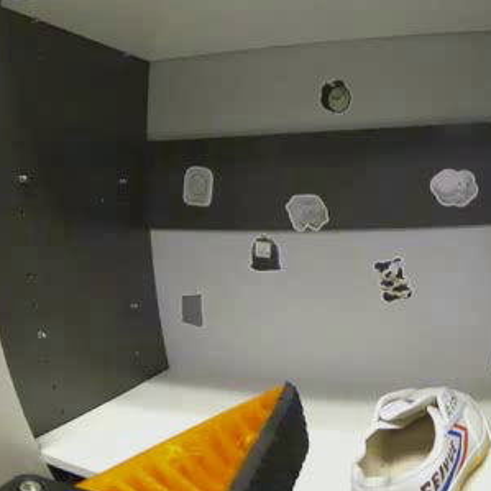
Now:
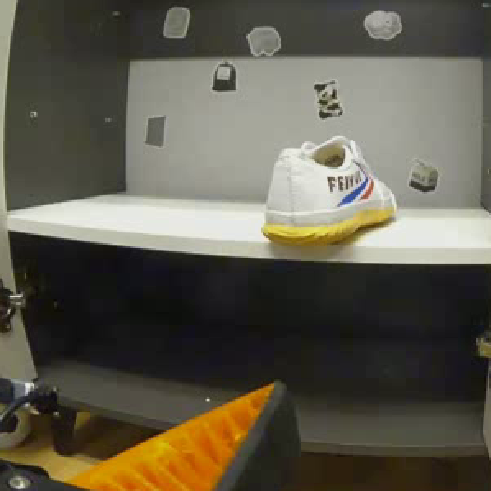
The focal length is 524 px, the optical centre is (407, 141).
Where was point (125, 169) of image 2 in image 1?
[164, 351]
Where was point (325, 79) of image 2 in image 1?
[388, 257]
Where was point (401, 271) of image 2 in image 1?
hidden
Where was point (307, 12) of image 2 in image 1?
[358, 173]
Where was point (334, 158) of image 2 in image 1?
[419, 425]
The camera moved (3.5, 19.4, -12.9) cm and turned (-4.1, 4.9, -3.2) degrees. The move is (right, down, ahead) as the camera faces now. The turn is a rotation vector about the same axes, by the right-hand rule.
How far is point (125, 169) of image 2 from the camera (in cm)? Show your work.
Same point in image 1: (164, 351)
Lens distortion: too large to triangulate
Depth by eye: about 69.0 cm
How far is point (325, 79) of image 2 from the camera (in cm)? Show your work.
Same point in image 1: (388, 257)
Lens distortion: too large to triangulate
Depth by eye: about 69.9 cm
